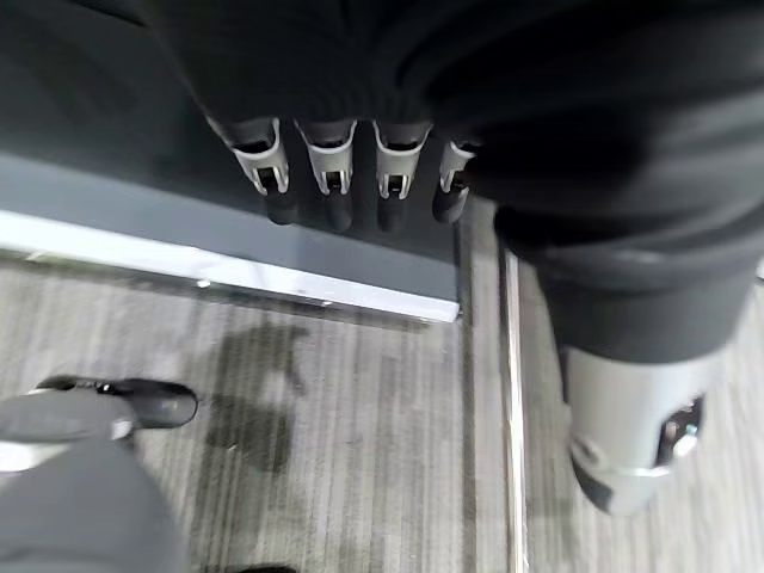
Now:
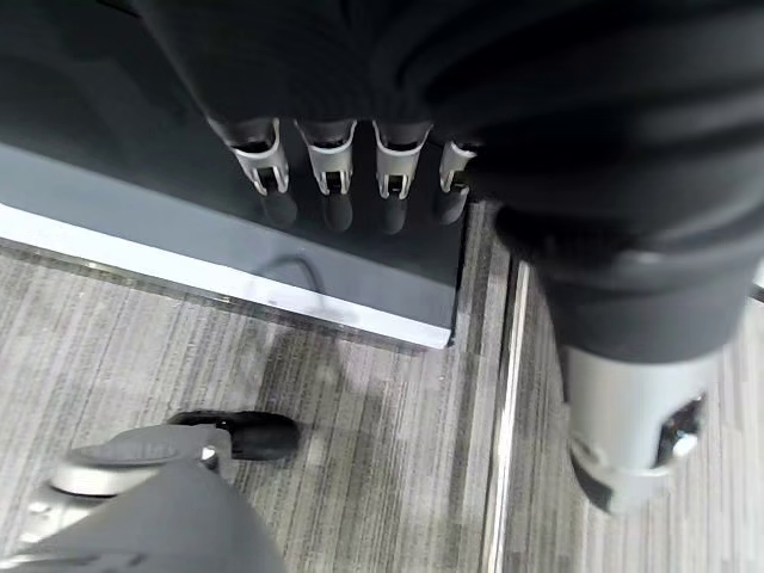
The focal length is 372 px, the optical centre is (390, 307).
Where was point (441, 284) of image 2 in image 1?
[444, 262]
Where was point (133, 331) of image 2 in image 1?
[153, 339]
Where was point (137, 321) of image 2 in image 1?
[156, 329]
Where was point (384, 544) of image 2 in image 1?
[415, 507]
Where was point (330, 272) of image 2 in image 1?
[345, 261]
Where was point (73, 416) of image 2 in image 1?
hidden
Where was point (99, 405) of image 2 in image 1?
hidden
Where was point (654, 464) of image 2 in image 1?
on the gripper
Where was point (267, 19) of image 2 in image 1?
on the gripper
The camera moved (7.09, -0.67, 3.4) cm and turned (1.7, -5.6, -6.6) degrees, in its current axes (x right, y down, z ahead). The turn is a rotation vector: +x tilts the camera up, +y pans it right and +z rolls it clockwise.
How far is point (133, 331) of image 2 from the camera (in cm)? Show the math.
Match in image 1: (153, 339)
Lens distortion: small
With the camera's turn undone = (153, 339) rotated by (-1.7, 5.6, 6.6) degrees = (198, 324)
Parallax in x = 198 − 133 = 65 px
Pixels from centre = 198 − 390 = -192 px
Depth = (focal length × move right − pixels from centre × move ahead) / parallax = (372 × 7.09 − (-192) × 3.4) / 65 = (2637.48 − (-652.8)) / 65 = 3290.28 / 65 = 50.6 cm
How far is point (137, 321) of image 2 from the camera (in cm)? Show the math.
Match in image 1: (156, 329)
Lens distortion: small
With the camera's turn undone = (156, 329) rotated by (-1.7, 5.6, 6.6) degrees = (202, 315)
Parallax in x = 202 − 137 = 65 px
Pixels from centre = 202 − 390 = -188 px
Depth = (focal length × move right − pixels from centre × move ahead) / parallax = (372 × 7.09 − (-188) × 3.4) / 65 = (2637.48 − (-639.2)) / 65 = 3276.68 / 65 = 50.4 cm
